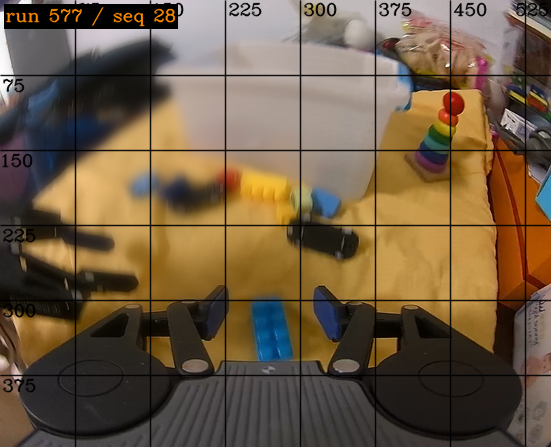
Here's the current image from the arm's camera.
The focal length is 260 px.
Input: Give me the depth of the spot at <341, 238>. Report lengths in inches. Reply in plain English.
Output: Depth: 8.2 inches.
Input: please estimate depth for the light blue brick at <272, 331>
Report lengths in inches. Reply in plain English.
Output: Depth: 6.3 inches.
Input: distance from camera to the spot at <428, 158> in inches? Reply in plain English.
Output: Roughly 11.3 inches.
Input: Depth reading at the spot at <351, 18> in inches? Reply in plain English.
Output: Maybe 17.4 inches.
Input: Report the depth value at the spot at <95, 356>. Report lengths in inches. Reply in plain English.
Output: About 1.9 inches.
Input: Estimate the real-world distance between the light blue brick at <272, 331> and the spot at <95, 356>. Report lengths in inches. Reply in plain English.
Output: Somewhere around 4.9 inches.
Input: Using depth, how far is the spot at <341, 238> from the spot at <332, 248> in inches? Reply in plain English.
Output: They're about 0.5 inches apart.
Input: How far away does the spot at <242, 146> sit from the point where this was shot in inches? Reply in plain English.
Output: Its depth is about 10.6 inches.
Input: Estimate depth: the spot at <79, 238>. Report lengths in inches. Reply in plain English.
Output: Close to 6.8 inches.
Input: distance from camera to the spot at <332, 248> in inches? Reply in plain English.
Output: It's about 8.4 inches away.
